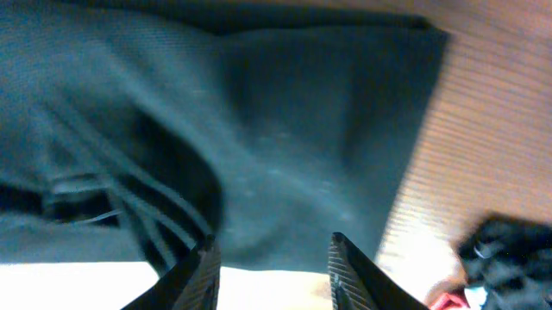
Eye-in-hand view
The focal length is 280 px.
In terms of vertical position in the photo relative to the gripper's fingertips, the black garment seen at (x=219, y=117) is further up.
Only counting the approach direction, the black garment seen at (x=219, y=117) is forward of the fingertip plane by 6cm.
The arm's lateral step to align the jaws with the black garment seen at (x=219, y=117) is 3cm to the left.
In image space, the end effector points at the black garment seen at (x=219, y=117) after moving up.
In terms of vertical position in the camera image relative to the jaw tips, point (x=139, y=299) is further down.
